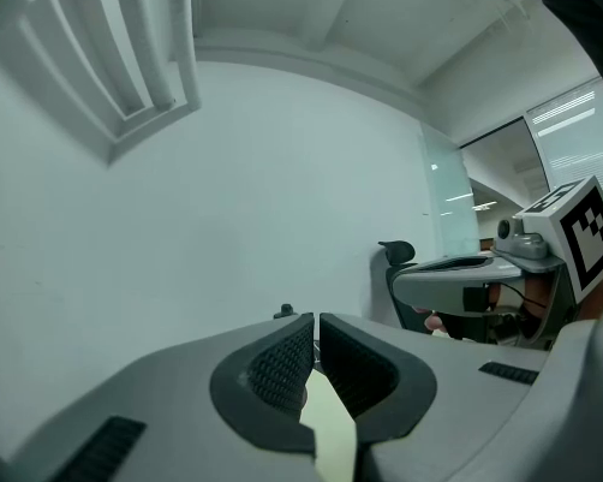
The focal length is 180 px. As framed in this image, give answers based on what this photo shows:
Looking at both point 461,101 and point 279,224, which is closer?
point 279,224

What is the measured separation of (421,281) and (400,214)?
1.511m

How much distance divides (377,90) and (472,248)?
7.362 ft

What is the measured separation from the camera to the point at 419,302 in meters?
0.119

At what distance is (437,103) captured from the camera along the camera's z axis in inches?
76.00

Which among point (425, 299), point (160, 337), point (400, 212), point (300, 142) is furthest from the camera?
point (400, 212)

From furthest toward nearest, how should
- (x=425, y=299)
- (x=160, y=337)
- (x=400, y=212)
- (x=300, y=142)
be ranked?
(x=400, y=212) → (x=300, y=142) → (x=160, y=337) → (x=425, y=299)

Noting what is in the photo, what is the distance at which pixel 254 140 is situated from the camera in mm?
1089

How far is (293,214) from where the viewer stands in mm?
1129

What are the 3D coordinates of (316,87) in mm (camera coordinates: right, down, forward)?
(115, -1356, 1280)

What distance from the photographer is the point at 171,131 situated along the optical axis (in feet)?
3.054

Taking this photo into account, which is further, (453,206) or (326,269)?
(453,206)

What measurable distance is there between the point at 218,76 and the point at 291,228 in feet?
4.425

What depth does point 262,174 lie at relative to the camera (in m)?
1.090

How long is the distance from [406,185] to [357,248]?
82.3 centimetres

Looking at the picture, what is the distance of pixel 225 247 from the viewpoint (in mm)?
996

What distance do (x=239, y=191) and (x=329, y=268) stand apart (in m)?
0.743

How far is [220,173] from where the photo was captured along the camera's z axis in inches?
39.94

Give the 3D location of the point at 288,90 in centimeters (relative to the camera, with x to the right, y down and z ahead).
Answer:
(-12.1, -121.7, 119.8)

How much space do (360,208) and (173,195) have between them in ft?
4.082

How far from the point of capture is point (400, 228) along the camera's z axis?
54.60 inches

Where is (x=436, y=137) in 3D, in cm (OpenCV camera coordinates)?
(167.2, -126.8, 169.3)

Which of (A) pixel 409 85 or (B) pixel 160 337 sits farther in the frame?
(A) pixel 409 85
